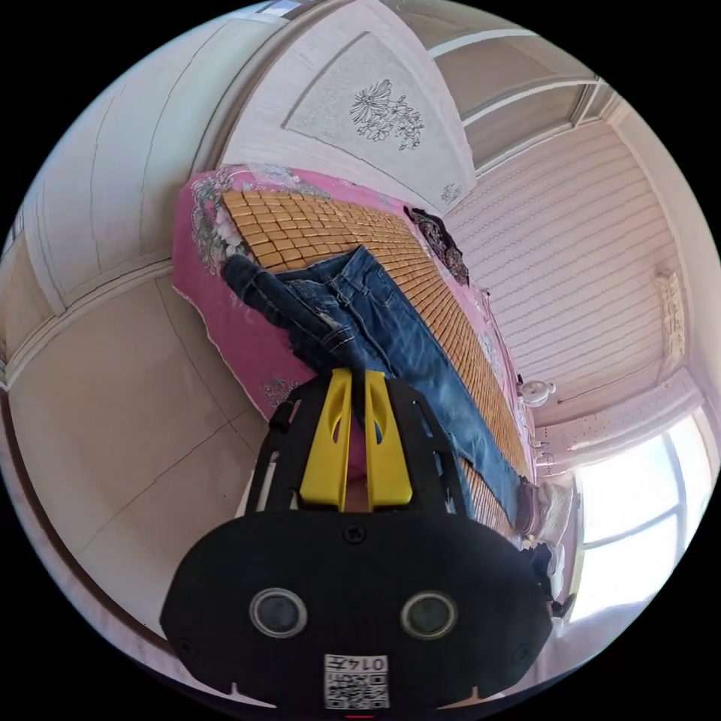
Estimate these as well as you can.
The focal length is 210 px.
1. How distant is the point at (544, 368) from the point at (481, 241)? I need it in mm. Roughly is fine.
about 1354 mm
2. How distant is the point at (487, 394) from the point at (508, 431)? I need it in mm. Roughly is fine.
about 291 mm
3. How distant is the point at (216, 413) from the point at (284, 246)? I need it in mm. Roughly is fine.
about 547 mm
